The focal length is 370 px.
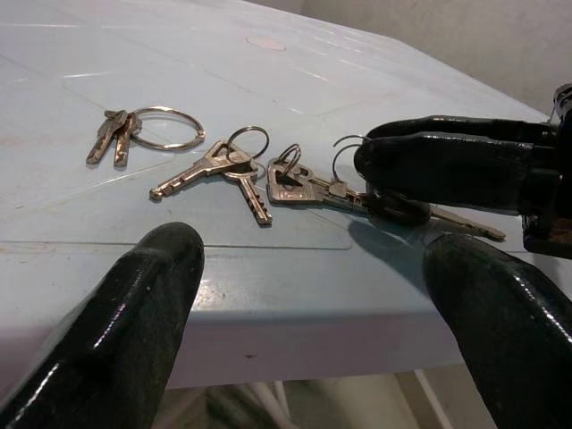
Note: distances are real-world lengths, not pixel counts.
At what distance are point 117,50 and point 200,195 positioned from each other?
0.630ft

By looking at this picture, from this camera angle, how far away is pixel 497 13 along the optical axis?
78.2cm

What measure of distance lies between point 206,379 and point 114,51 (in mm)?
259

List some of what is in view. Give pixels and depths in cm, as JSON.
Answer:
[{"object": "keys", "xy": [242, 171], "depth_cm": 17.8}]

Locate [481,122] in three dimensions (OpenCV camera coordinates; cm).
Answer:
(8.3, -3.9, 15.8)

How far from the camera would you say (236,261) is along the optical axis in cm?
12.9

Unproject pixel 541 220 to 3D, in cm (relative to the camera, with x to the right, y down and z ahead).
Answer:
(8.8, 0.3, 12.8)

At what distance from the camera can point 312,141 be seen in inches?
8.79

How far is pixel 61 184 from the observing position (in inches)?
5.44

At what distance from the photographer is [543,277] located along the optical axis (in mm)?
72

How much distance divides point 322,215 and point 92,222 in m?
0.092

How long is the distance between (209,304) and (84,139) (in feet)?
0.354

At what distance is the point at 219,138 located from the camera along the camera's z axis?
0.653ft

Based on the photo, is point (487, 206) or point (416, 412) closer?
point (487, 206)

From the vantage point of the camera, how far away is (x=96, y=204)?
13.5cm

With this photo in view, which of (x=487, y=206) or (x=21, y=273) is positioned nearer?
(x=21, y=273)

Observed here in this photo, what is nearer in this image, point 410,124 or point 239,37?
point 410,124

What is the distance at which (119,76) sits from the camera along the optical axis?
0.234 metres
